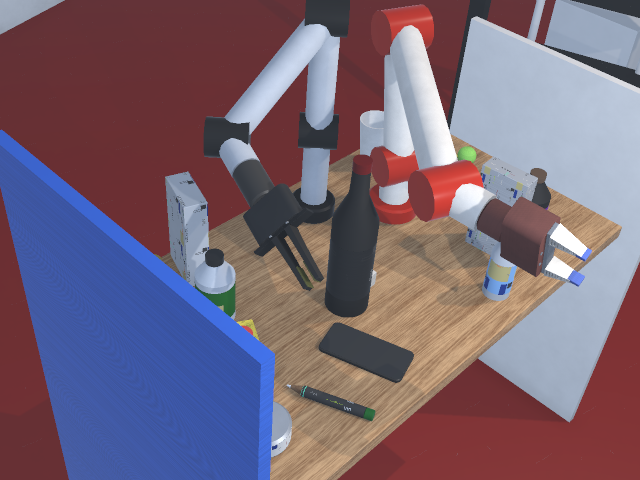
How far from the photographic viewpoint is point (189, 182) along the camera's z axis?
1.382 m

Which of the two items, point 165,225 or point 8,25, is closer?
point 165,225

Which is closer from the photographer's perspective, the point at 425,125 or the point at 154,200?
the point at 425,125

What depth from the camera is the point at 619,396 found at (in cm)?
232.2

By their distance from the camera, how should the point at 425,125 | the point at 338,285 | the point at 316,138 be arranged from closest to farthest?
the point at 425,125
the point at 338,285
the point at 316,138

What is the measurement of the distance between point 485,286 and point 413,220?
8.92 inches

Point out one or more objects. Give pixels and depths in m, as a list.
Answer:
- phone [366, 352]: 1.347 m
- marker [334, 402]: 1.257 m

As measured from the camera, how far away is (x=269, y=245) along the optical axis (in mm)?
1251

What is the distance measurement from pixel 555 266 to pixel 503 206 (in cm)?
11.6

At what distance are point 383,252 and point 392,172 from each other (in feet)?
0.491

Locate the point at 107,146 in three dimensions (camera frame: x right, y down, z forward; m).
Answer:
(-0.787, -0.346, 3.076)

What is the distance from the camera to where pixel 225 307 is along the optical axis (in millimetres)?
1353

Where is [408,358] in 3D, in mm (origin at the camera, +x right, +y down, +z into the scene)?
(143, 192, 1343)

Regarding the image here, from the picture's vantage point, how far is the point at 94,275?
1073 millimetres

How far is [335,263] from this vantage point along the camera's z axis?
1.350 meters

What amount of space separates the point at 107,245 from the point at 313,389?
0.429m

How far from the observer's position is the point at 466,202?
1185mm

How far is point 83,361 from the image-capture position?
4.137ft
